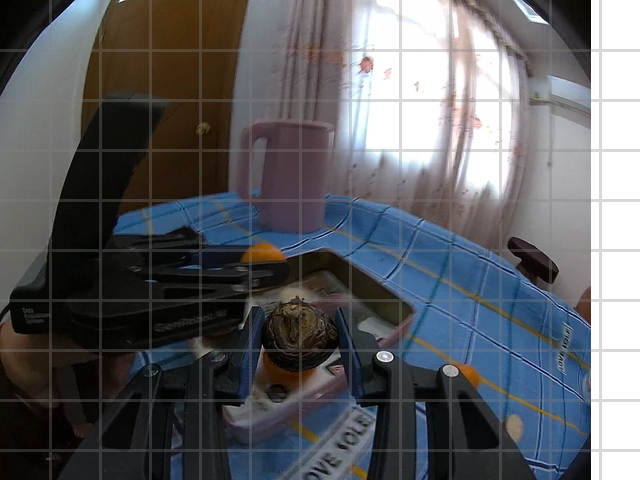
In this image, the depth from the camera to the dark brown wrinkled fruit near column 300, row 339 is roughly 0.101m.
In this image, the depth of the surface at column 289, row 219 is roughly 0.425m.
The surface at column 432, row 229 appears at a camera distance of 0.378m.
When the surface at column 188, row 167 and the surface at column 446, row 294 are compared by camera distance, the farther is the surface at column 188, row 167.
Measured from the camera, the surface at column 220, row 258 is 0.168m away.
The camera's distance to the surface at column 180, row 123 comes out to 0.804m.
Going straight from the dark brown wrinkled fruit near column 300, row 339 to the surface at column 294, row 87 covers 1.005m.
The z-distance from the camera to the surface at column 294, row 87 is 0.773m.
